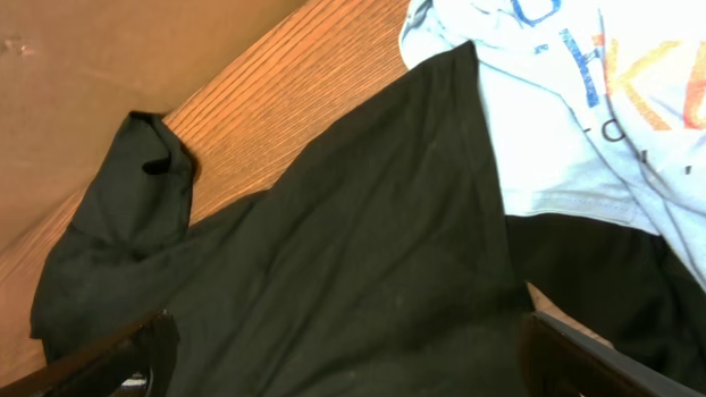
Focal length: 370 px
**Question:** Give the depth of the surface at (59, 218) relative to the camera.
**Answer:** 0.488 m

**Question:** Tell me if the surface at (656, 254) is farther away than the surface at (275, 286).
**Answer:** no

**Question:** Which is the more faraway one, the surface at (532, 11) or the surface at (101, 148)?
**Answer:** the surface at (101, 148)

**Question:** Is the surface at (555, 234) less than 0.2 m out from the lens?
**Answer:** no

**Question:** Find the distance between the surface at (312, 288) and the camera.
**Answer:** 0.335 m

